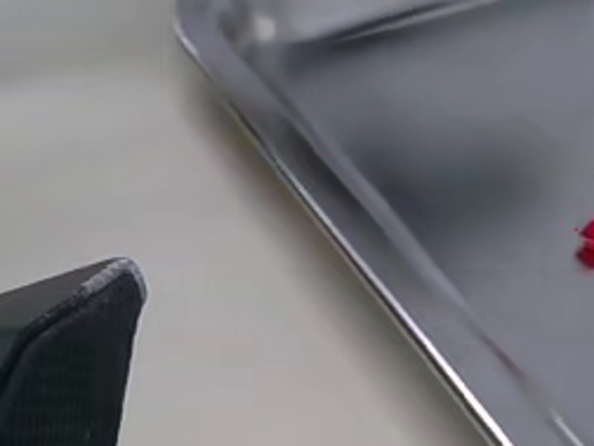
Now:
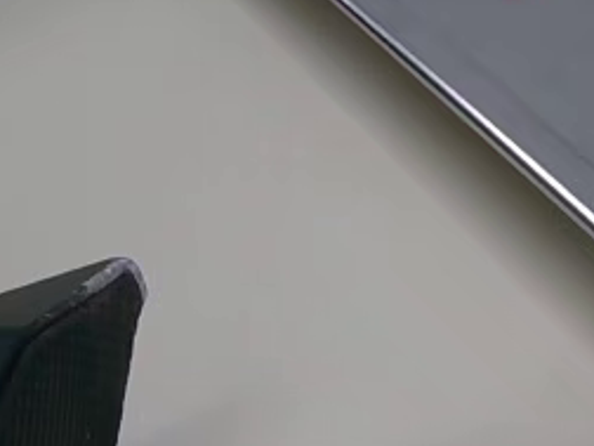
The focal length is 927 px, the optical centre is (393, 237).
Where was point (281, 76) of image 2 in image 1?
[328, 376]
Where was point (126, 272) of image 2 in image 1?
on the gripper
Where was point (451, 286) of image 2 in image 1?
out of view
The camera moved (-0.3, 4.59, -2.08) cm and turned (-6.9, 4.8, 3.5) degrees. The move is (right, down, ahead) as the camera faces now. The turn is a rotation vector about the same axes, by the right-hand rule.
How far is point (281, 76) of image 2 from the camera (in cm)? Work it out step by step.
Same point in image 1: (328, 376)
Lens distortion: small
Corrected for the turn = (328, 376) rotated by (6.9, -4.8, -3.5) degrees = (256, 270)
Parallax in y = 270 - 76 = 194 px
Pixels from centre = 270 - 237 = 33 px
Depth = (focal length · move down - pixels from centre · move ahead) / parallax = (927 · 4.59 - 33 · (-2.08)) / 194 = (4254.93 - (-68.64)) / 194 = 4323.57 / 194 = 22.3 cm
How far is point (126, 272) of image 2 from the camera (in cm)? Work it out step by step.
Same point in image 1: it moves with the camera, so can't triangulate
Depth by eye ≈ 9.8 cm
